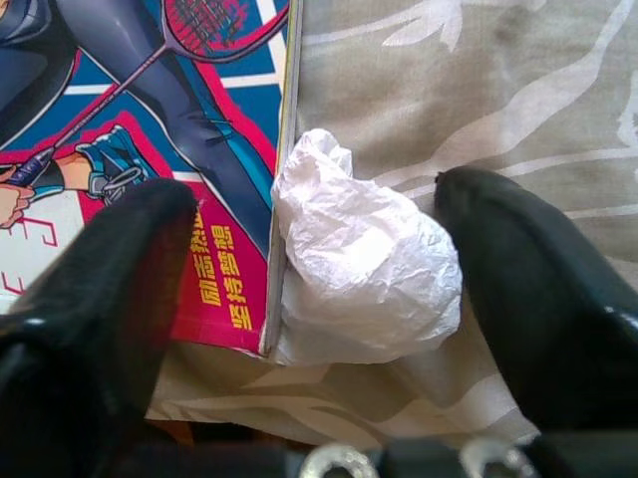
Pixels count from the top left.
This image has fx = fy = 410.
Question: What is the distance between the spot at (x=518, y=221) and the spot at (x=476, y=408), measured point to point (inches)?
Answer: Looks like 2.3 inches.

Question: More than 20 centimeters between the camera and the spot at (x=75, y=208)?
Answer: nope

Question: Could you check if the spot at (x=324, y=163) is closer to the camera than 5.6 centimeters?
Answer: nope

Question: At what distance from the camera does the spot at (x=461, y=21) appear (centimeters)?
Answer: Maybe 9.7 centimeters.

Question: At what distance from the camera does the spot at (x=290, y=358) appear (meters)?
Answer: Its depth is about 0.102 meters.

